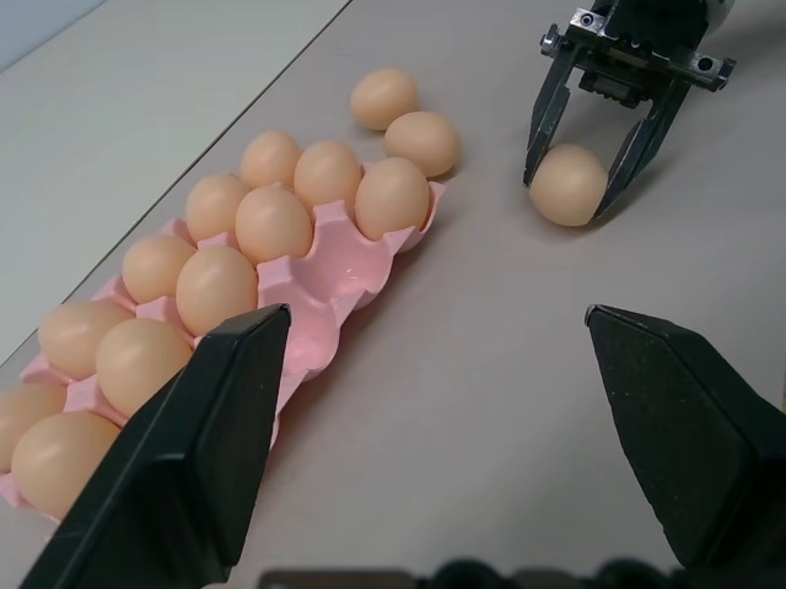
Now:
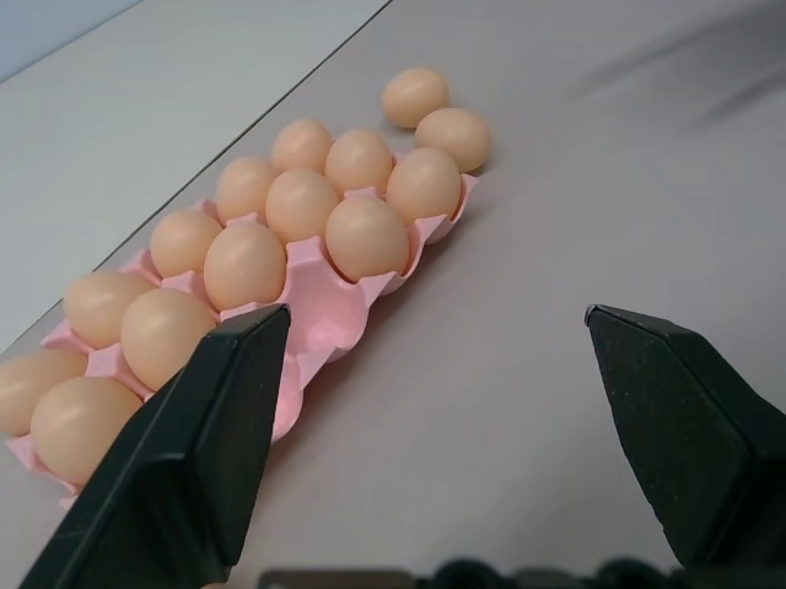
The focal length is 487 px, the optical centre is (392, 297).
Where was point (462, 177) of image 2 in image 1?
[430, 185]
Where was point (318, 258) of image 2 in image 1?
[289, 278]
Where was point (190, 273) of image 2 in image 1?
[164, 298]
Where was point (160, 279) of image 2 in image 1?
[135, 304]
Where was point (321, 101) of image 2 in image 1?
[289, 107]
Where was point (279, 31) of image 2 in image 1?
[245, 34]
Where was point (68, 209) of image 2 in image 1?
[39, 232]
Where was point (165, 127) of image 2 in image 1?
[133, 140]
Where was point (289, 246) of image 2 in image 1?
[259, 267]
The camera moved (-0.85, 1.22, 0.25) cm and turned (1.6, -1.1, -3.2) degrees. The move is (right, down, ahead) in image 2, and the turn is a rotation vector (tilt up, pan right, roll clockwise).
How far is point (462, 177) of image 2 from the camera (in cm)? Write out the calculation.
Match in image 1: (430, 185)
Lens distortion: small
Without the rotation = (430, 185) rotated by (-1.6, 1.1, 3.2) degrees = (445, 202)
Shift in y = 202 - 177 = 25 px
Pixels from centre = 202 - 297 = -95 px
Depth = (focal length * move down - pixels from centre * move ahead) / shift = (487 * 1.22 - (-95) * 0.25) / 25 = (594.14 - (-23.75)) / 25 = 617.89 / 25 = 24.7 cm
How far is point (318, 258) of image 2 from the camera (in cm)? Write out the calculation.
Match in image 1: (289, 278)
Lens distortion: small
Without the rotation = (289, 278) rotated by (-1.6, 1.1, 3.2) degrees = (300, 286)
Shift in y = 286 - 258 = 28 px
Pixels from centre = 286 - 297 = -11 px
Depth = (focal length * move down - pixels from centre * move ahead) / shift = (487 * 1.22 - (-11) * 0.25) / 28 = (594.14 - (-2.75)) / 28 = 596.89 / 28 = 21.3 cm
